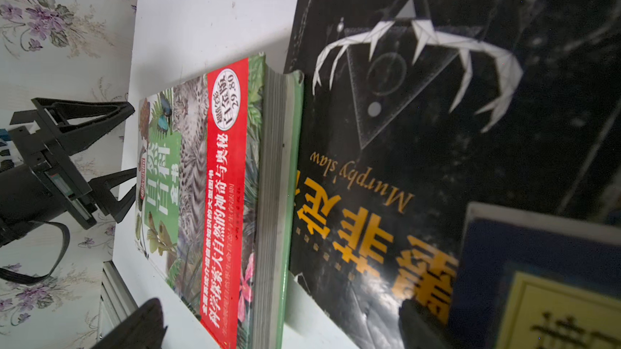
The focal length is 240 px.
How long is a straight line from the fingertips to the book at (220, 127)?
Estimated at 11.7 cm.
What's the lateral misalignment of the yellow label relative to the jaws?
Best guess: 7.7 cm right.
